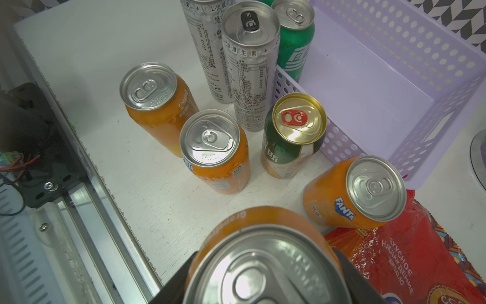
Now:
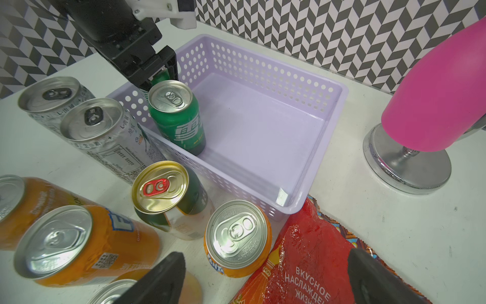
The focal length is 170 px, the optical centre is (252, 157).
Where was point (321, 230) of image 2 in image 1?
[416, 214]
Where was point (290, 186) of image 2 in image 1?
hidden
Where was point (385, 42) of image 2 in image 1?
out of view
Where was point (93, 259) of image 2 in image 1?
[235, 165]
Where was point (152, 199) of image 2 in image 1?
[289, 128]
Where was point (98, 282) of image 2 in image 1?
[221, 186]
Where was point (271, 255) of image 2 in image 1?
hidden
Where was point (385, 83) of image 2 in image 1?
out of view
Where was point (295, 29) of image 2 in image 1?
out of view
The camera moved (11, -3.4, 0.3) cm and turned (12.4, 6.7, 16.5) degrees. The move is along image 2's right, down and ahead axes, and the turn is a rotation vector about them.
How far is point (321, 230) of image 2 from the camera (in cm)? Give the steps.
Match in image 1: (416, 214)
Lens distortion: small
With the camera's turn undone = (416, 214) rotated by (-12.4, -6.7, -16.5) degrees = (404, 203)
Parallax in x = 404 − 321 = 83 px
Pixels from centre = 404 − 252 = 152 px
Depth = (focal length × move right − pixels from centre × move ahead) / parallax = (170 × 11 − 152 × 0.3) / 83 = (1870 − 45.6) / 83 = 1824.4 / 83 = 22.0 cm
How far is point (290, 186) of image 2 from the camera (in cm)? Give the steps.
Match in image 1: hidden, so can't triangulate
Depth ≈ 29.0 cm
